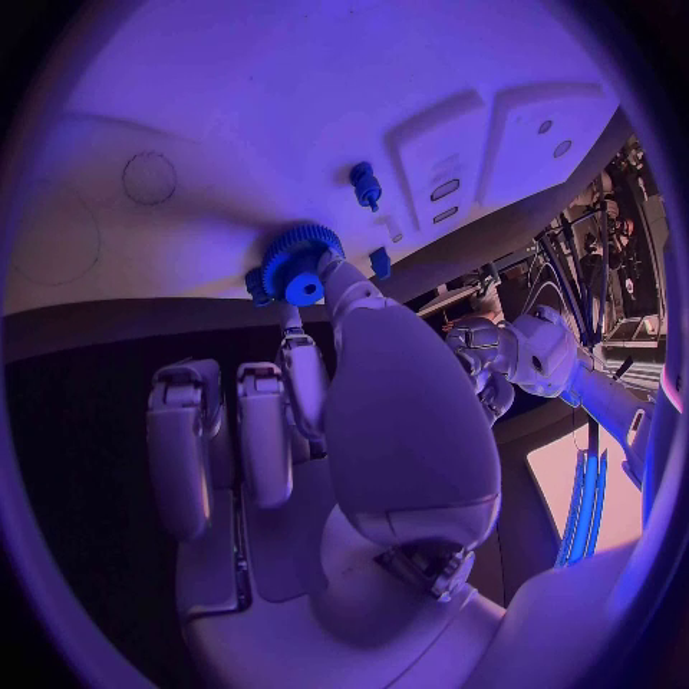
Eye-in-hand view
Prompt: Say which is nearer to the lens: point x=438, y=195 or point x=180, y=234. Reply in plain English.
Response: point x=180, y=234

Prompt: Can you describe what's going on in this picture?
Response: A robotic hand is pinching a blue gear between its thumb and a finger, next to a pale surface with a few other small blue parts on it. Another robotic hand and arm can be seen to the right, with cables and equipment in the background. The whole view is round and tinted purple.

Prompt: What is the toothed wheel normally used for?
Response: It meshes with other toothed parts to pass on turning motion in a machine.

Prompt: Can you tell how far the gear at x=299, y=260 is from the camera? Reply in plain English.
Response: About 11.9 centimeters from the camera.

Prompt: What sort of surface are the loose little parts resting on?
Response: A pale, smooth tabletop with shallow molded recesses

